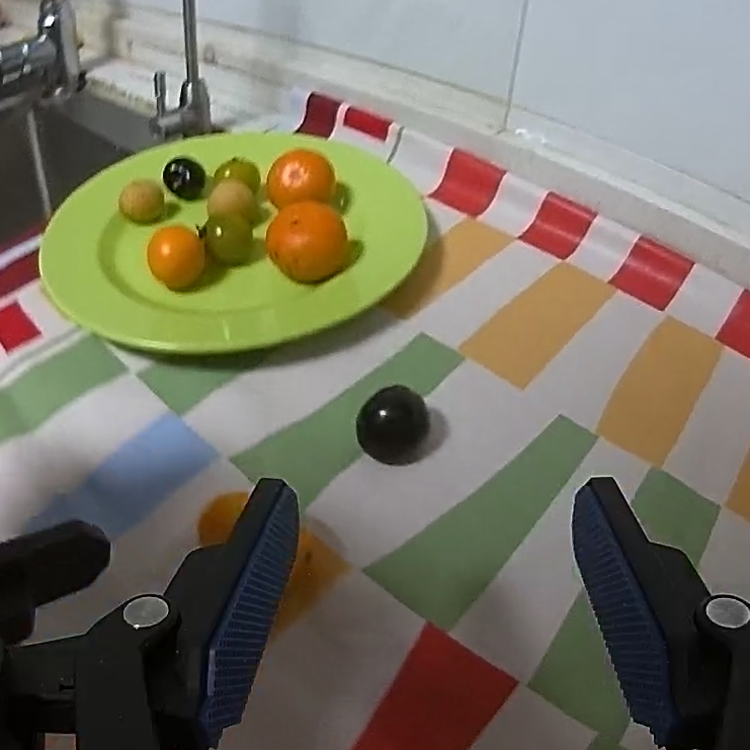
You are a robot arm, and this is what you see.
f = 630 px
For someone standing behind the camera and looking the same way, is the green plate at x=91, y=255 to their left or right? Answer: left
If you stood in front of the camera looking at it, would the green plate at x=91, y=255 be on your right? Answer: yes
